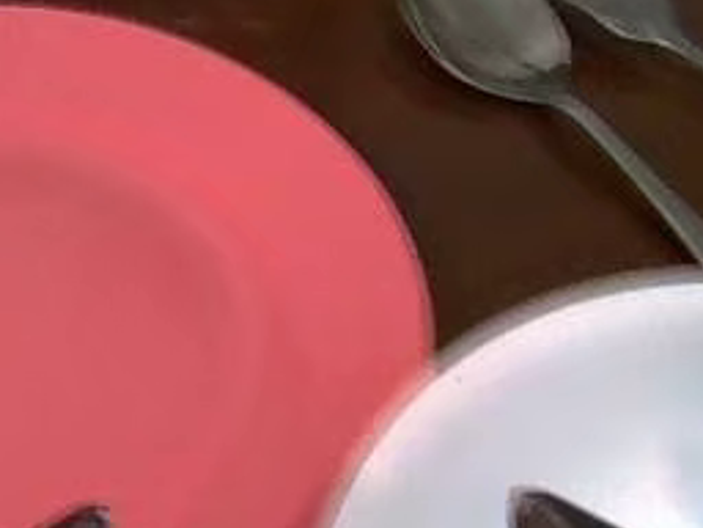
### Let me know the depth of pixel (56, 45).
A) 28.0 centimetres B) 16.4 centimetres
A

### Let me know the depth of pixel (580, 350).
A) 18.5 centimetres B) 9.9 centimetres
A

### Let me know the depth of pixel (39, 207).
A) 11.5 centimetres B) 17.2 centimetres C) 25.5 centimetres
C

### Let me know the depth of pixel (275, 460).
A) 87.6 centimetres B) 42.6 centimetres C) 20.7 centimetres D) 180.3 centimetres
C

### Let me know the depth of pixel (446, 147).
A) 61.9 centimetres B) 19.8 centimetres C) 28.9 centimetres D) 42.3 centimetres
C

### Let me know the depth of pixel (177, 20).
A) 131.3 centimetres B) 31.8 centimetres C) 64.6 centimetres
B

